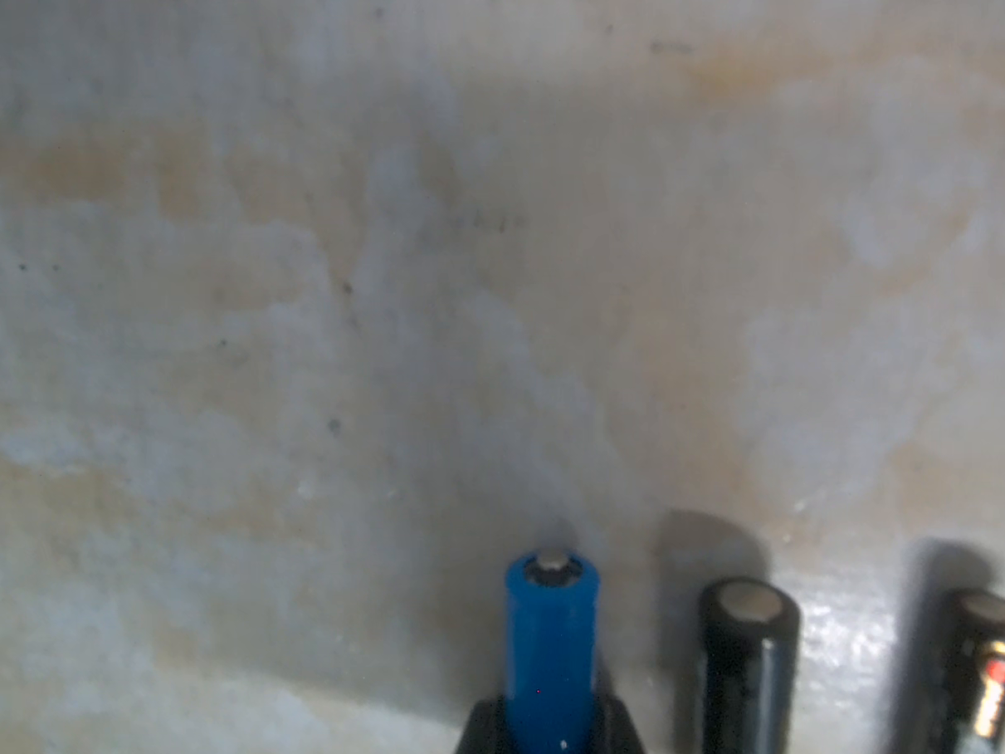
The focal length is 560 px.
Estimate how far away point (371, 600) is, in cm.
9.5
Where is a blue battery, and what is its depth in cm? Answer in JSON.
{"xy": [552, 583], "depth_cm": 8.2}
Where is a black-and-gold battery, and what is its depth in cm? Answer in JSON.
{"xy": [745, 610], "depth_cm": 7.8}
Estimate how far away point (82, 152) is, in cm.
8.1
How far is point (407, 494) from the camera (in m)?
0.089
